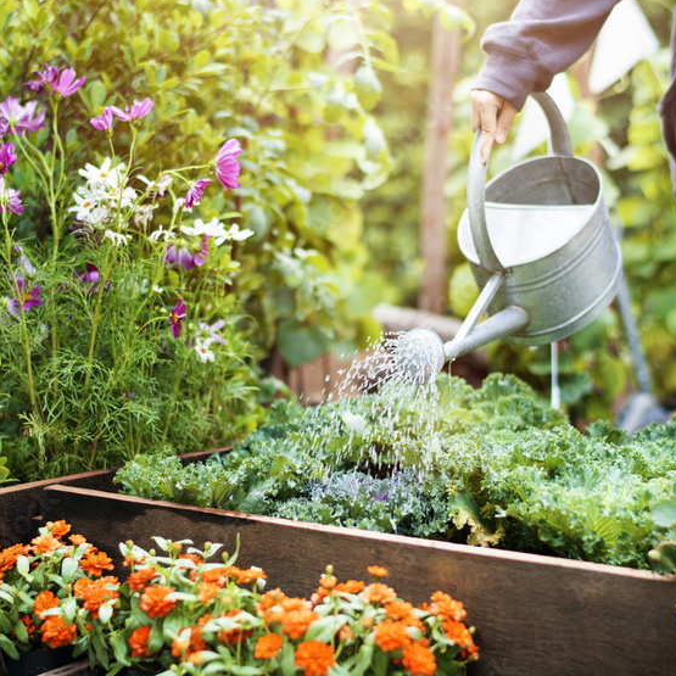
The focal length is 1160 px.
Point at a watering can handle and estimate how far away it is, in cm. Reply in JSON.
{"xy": [480, 178], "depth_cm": 158.8}
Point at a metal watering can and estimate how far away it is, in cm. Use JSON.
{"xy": [529, 253], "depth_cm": 182.9}
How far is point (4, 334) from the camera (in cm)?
181.7
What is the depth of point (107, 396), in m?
1.806
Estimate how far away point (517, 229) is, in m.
1.873
